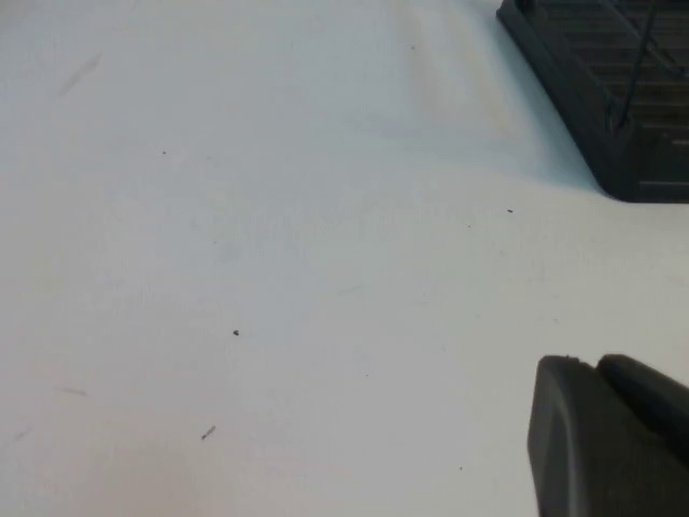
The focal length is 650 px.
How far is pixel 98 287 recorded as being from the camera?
1.018ft

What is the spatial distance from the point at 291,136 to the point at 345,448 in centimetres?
22.4

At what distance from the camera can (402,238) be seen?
34.3cm

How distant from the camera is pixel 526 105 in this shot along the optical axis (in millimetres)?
448

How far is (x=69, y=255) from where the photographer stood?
327mm

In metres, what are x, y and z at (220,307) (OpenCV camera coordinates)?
(-0.055, 0.019, 0.303)

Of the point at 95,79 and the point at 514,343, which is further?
the point at 95,79

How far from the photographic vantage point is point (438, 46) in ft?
1.680

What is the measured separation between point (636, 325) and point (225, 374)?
18.6cm

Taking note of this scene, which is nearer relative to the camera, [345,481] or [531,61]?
[345,481]

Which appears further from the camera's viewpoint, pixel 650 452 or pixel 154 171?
pixel 154 171

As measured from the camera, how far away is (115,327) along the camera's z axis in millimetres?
293

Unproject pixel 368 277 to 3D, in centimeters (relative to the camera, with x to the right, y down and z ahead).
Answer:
(1.5, 0.5, 32.0)

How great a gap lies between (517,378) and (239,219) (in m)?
0.165

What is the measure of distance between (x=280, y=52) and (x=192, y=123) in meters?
0.117

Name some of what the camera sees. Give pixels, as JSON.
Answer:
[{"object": "rack", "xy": [634, 97]}]

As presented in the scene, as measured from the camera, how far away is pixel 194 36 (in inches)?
20.08

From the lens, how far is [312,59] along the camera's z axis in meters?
0.487
